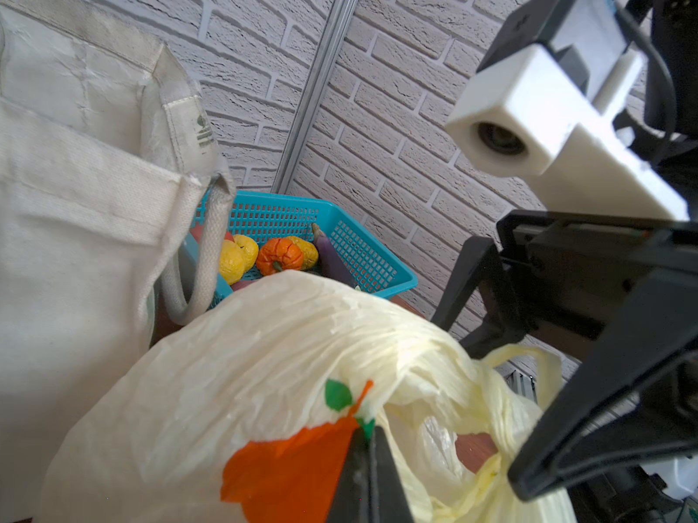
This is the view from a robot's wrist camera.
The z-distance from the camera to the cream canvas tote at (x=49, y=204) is 5.0 inches.
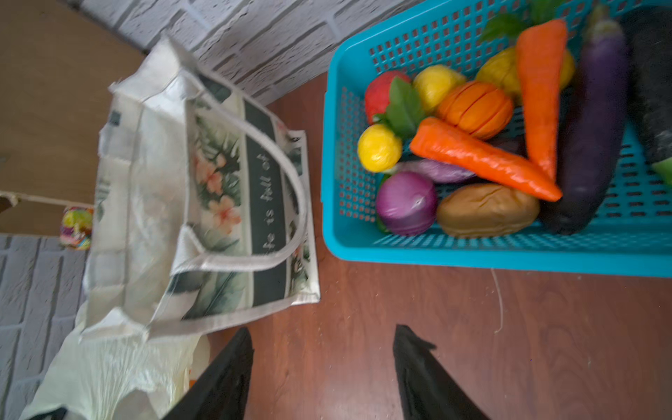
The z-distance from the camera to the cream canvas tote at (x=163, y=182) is 12.6 inches.
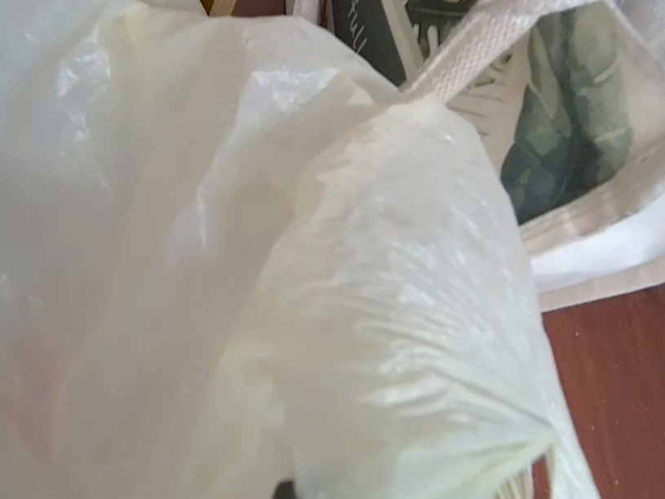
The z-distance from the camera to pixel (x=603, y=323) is 18.3 inches.
